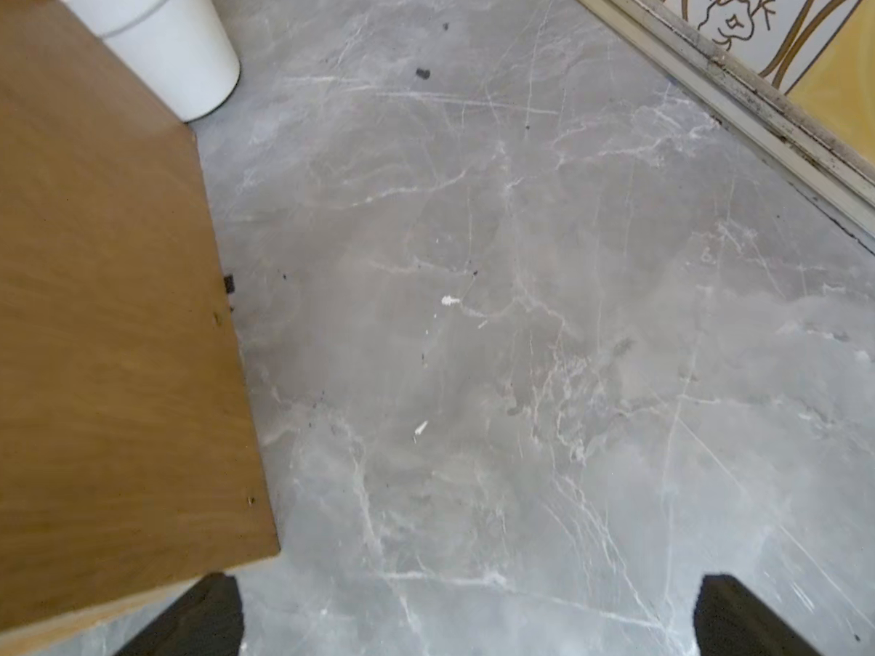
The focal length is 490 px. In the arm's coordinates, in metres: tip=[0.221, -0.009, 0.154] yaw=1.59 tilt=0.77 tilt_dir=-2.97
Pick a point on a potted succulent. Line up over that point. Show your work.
Potted succulent: pixel (155, 18)
Spot straight below the gripper: (505, 526)
Gap right in the image ~ -0.185 m
Gap up in the image ~ 0.246 m
Image right, in the arm's axes = (cos(yaw), sin(yaw)) = (cos(1.59), sin(1.59)) = (-0.019, 1.000)
Image up, in the arm's axes = (-sin(yaw), cos(yaw)) = (-1.000, -0.019)
Move = gap right * image right + gap up * image up = -0.185 * (-0.019, 1.000) + 0.246 * (-1.000, -0.019) = (-0.242, -0.190) m
New position = tip + move = (0.221, -0.009) + (-0.242, -0.190) = (-0.021, -0.199) m
Distance to move = sqrt((-0.242)**2 + (-0.190)**2) = 0.308 m
Lined up to begin with (within 0.02 m)? 0.308 >= 0.02, so no
